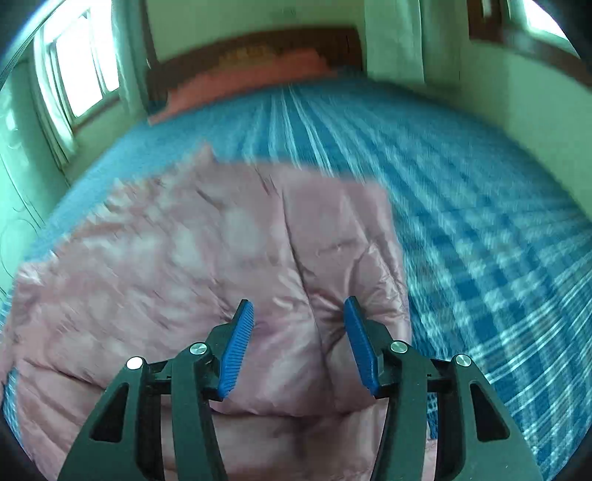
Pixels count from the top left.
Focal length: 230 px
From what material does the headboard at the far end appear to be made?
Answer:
The headboard appears to be made of dark wood.
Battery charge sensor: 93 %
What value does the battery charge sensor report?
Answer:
93 %
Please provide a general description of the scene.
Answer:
The photo shows an indoor room with light-coloured walls, seen from behind a two-fingered black gripper. A large piece of furniture with a patterned covering fills most of the view, and bright windows are visible towards the upper corners.
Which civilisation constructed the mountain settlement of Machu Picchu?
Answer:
Machu Picchu was constructed by the Inca civilisation.
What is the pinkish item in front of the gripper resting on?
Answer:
It is resting on a bed with a patterned covering.
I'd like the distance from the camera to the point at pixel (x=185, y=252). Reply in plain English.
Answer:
The camera is 175 millimeters from the point at pixel (x=185, y=252).
